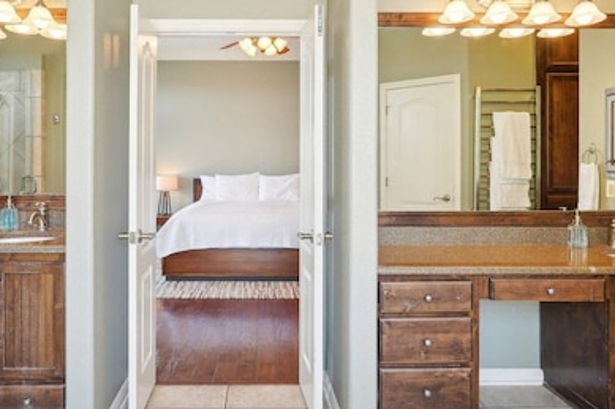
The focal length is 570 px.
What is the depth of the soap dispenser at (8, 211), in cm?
329.1
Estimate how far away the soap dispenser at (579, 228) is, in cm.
322.3
